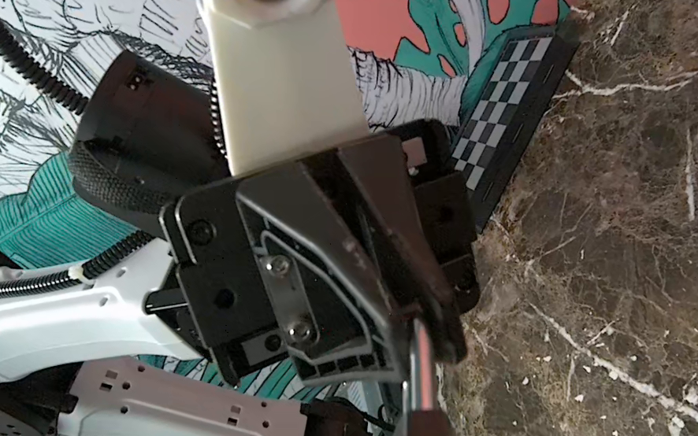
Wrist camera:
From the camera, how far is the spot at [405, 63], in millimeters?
725 millimeters.
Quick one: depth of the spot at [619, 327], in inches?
15.5 inches.
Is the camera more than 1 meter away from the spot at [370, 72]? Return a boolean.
False
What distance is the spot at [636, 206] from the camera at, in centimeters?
42.9 centimeters.
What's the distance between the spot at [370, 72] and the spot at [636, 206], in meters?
0.403 meters.
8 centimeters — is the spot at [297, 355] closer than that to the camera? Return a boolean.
False
